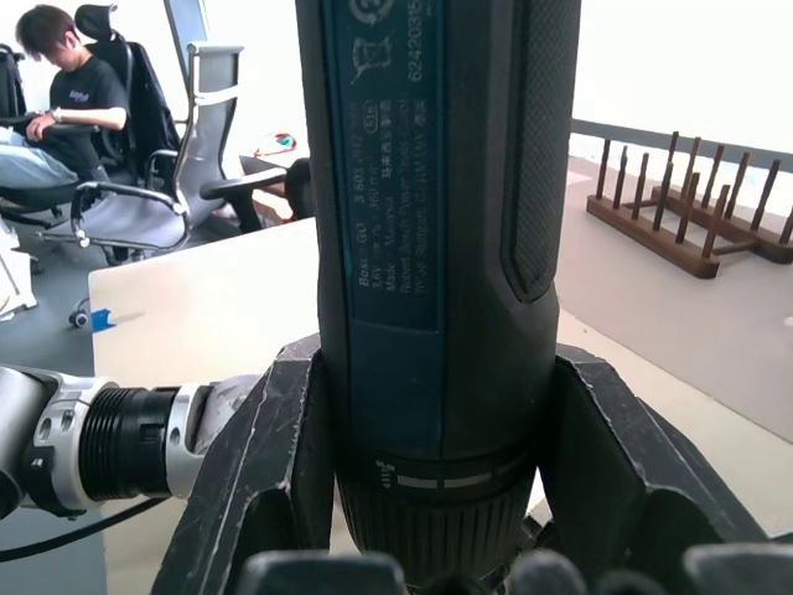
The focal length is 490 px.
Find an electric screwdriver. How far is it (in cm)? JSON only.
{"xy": [439, 99], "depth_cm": 5.6}
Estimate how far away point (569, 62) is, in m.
0.061
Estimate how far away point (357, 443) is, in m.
0.078
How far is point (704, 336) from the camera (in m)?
0.424
